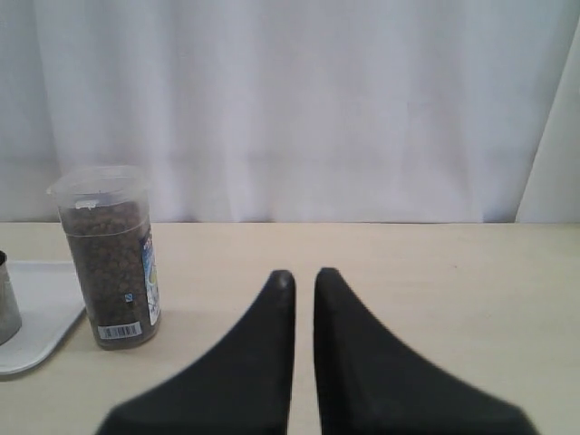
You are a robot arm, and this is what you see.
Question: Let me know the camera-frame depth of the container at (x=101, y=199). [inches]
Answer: 15.6

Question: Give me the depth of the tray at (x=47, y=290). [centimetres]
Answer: 56.3

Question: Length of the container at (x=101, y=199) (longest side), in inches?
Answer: 7.3

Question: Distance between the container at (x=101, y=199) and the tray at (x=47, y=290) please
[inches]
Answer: 9.5

